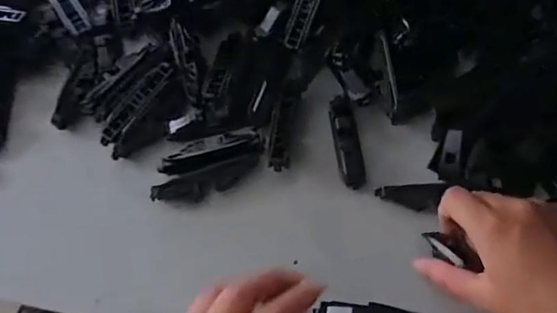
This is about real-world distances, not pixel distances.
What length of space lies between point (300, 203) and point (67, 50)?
241 mm

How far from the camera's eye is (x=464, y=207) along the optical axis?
1.040 feet

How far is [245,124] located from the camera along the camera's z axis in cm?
41.2

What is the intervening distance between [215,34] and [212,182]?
0.405 feet

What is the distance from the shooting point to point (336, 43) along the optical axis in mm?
409

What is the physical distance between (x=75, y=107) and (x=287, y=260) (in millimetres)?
215

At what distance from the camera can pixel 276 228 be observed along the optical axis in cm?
38.5

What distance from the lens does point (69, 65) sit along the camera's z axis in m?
0.456

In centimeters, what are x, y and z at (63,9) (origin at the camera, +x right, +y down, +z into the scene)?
(-18.6, -12.9, 47.6)

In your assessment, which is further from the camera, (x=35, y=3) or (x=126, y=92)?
(x=35, y=3)

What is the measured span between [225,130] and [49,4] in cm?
20.6

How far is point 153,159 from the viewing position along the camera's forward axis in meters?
0.416

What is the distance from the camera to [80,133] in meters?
0.438

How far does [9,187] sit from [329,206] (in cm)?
24.9

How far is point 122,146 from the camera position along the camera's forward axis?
0.419 m

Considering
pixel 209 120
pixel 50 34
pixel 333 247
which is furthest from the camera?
pixel 50 34

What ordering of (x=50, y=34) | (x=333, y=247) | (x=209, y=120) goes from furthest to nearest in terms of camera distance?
1. (x=50, y=34)
2. (x=209, y=120)
3. (x=333, y=247)

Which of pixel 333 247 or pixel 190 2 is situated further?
pixel 190 2

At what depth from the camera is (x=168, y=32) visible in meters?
0.437

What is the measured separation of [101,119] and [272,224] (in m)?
0.167

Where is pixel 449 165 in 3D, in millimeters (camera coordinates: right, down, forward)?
(129, 7, 372)

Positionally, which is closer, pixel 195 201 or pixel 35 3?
pixel 195 201

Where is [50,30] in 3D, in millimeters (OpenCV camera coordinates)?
(-192, -107, 464)
